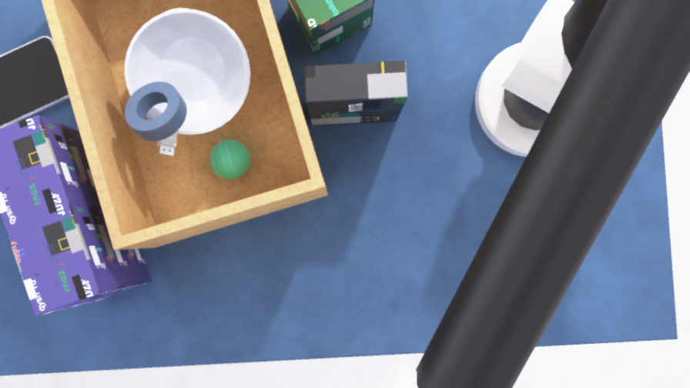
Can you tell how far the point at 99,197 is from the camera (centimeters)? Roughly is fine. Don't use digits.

Seventy-nine centimetres

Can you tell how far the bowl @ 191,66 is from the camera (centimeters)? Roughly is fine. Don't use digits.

Eighty-eight centimetres

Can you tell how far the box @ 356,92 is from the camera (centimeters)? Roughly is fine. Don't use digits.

Seventy-nine centimetres

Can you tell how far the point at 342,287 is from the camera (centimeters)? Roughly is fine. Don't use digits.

Ninety-five centimetres

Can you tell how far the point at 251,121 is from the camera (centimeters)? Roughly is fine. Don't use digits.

Ninety-six centimetres

